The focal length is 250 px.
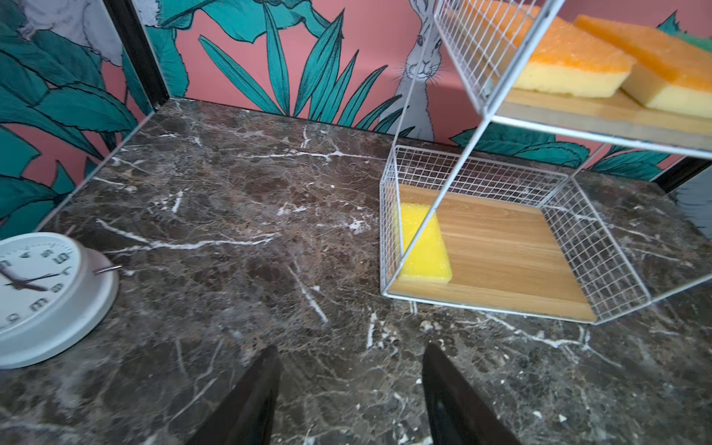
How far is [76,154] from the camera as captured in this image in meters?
0.399

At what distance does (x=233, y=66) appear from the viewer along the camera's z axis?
50.1cm

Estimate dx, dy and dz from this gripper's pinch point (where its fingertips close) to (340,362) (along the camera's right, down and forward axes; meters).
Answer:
(-0.010, 0.100, 0.180)

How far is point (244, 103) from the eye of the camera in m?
0.554

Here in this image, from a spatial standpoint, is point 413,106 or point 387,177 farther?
point 413,106

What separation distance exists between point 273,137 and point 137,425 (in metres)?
0.416

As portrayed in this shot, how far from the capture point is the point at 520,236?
40.9 centimetres

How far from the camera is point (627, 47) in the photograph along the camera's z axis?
0.175 m

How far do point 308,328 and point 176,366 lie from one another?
0.133m

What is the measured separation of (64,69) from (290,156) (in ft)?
1.116

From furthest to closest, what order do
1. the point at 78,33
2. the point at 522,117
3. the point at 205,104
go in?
1. the point at 205,104
2. the point at 78,33
3. the point at 522,117

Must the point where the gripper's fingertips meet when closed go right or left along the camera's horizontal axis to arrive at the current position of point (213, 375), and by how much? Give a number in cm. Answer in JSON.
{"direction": "left", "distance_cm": 13.7}

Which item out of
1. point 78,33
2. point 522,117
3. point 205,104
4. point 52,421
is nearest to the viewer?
point 522,117

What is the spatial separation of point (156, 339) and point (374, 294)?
9.64 inches

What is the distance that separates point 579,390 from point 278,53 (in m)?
0.659

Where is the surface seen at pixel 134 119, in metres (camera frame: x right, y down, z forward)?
(-0.434, -0.181, 0.504)

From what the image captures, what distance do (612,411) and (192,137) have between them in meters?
0.699

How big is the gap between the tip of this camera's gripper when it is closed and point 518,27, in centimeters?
19.2

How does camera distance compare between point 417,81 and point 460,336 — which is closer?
point 460,336

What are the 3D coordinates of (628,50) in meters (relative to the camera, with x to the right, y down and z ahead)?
(0.195, -0.108, 0.174)

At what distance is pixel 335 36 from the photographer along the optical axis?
0.456 metres

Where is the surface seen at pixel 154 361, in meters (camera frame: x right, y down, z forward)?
(-0.195, 0.137, 0.250)

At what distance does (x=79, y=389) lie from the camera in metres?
0.229

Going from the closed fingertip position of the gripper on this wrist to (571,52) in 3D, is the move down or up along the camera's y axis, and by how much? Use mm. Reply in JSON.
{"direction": "up", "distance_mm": 142}

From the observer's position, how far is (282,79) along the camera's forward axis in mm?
513

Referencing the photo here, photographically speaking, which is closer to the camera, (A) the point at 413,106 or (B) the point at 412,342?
(B) the point at 412,342

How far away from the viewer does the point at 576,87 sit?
0.153m
